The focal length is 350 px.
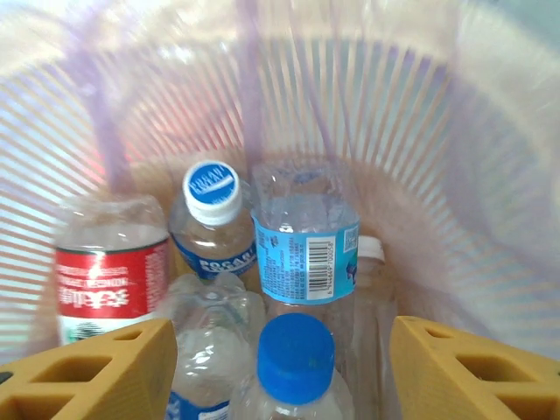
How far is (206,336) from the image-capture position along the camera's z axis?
0.160 metres

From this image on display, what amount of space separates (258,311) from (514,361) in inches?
5.12

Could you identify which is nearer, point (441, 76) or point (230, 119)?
point (441, 76)

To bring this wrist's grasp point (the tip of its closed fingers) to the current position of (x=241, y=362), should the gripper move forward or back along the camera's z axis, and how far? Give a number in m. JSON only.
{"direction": "forward", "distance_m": 0.063}

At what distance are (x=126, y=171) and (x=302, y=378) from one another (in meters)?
0.162

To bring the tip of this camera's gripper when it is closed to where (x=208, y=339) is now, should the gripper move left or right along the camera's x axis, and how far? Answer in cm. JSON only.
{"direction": "left", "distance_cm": 3.4}

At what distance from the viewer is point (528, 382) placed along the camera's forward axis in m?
0.061

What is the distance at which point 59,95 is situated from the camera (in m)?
0.156

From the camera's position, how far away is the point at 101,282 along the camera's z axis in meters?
0.177

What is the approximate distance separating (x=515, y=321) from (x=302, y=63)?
5.03 inches

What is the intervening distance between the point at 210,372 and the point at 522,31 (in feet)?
0.563

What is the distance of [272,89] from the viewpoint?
0.510 ft

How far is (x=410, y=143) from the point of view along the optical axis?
0.157 metres

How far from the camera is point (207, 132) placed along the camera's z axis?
19.1cm

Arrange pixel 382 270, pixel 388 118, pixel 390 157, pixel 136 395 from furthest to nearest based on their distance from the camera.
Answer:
1. pixel 382 270
2. pixel 390 157
3. pixel 388 118
4. pixel 136 395

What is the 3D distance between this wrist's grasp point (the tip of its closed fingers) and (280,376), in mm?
40

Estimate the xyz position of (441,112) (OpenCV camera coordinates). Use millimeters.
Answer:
(62, -37, 132)

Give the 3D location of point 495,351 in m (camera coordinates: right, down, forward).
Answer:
(0.045, 0.030, 0.071)

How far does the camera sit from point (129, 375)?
6.8 cm

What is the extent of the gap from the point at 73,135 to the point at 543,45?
0.649ft

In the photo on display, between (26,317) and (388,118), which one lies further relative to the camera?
(26,317)

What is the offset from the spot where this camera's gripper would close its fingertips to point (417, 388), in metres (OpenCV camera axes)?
(0.030, 0.006, -0.016)

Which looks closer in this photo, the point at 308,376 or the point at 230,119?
the point at 308,376

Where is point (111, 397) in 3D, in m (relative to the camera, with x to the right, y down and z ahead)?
(-0.031, 0.034, 0.062)

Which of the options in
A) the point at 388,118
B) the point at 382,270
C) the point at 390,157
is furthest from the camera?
the point at 382,270

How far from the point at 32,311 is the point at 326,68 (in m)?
0.198

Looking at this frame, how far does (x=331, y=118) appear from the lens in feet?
0.551
